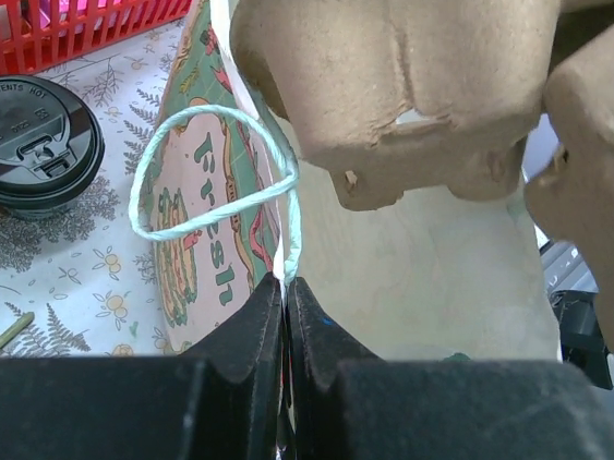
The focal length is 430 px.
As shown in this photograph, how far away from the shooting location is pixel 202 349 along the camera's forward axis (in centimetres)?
8.2

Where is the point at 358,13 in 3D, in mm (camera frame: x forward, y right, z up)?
(108, 13, 54)

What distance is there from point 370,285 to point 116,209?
242 mm

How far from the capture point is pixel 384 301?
242 mm

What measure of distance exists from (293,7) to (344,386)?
0.337ft

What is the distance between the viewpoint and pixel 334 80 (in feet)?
0.37

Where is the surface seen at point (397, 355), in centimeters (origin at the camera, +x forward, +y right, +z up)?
(23.0, 4.8, -6.7)

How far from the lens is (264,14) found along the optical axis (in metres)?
0.12

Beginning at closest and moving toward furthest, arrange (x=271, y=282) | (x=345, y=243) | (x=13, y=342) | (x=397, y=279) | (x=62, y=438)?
1. (x=62, y=438)
2. (x=271, y=282)
3. (x=397, y=279)
4. (x=345, y=243)
5. (x=13, y=342)

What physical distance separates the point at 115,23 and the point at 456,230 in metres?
0.35

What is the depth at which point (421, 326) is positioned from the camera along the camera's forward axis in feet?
0.73

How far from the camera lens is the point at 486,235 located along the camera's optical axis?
0.20 m

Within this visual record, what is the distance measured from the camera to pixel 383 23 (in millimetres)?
108

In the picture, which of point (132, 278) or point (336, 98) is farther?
point (132, 278)

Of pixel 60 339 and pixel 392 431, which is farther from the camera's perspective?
pixel 60 339

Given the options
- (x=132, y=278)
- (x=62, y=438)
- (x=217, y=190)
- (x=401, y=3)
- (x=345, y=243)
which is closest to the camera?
(x=62, y=438)

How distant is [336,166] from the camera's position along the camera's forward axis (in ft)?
0.40

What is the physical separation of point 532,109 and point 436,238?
0.12 metres

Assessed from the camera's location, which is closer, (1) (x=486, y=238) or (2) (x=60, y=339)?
(1) (x=486, y=238)

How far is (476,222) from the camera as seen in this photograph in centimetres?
20.1

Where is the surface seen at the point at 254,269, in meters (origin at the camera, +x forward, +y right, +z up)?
(0.160, -0.020, -0.015)

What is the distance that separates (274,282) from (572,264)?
65.4 cm

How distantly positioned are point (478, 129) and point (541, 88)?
1.5cm
